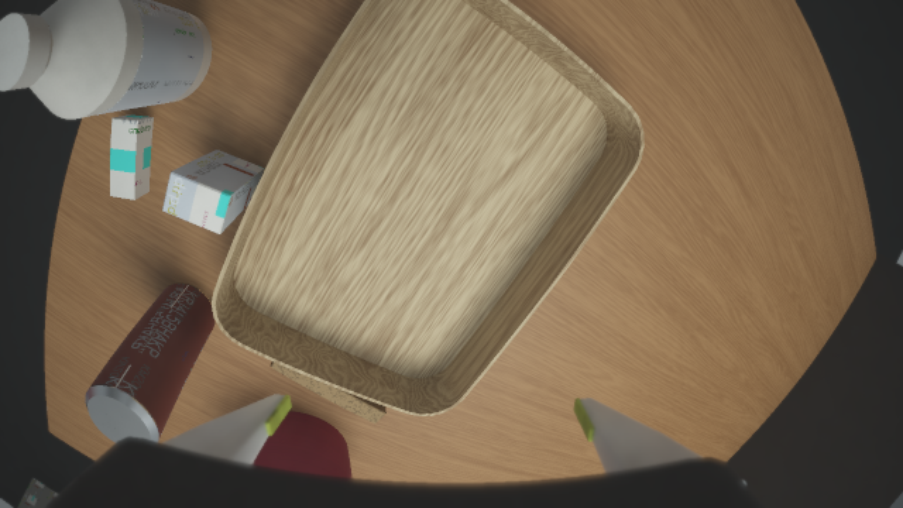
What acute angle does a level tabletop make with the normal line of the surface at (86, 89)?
33 deg
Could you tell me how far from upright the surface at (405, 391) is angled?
0 deg
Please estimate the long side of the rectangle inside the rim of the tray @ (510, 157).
274 mm
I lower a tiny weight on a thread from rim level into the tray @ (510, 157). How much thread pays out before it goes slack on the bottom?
45 mm
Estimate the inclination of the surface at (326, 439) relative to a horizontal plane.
84 deg
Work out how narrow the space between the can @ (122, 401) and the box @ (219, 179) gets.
87 mm
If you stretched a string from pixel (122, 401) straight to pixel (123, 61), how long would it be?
173 mm
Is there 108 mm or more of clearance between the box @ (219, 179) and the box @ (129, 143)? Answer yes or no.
No
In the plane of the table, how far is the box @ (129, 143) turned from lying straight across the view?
75 deg
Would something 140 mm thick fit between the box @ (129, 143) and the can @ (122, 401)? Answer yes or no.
No
